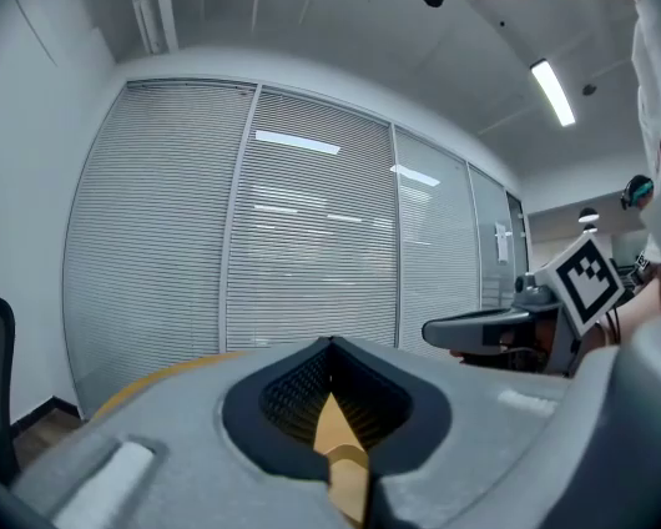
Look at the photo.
The spot at pixel x=424, y=352 has a depth from the camera of 4.3 ft.
Of the two, the spot at pixel x=474, y=282 and the spot at pixel x=166, y=306, the one nearest the camera is the spot at pixel x=166, y=306.
Between the spot at pixel x=395, y=280 and the spot at pixel x=235, y=273, the one more in the foreground is the spot at pixel x=235, y=273.
The camera sees the spot at pixel x=342, y=79 at a depth of 3.8 ft.
The range from the camera to the spot at pixel x=408, y=337 is 4.2 ft.
The spot at pixel x=166, y=306 lies at a distance from the spot at pixel x=395, y=280 of about 4.5 ft.
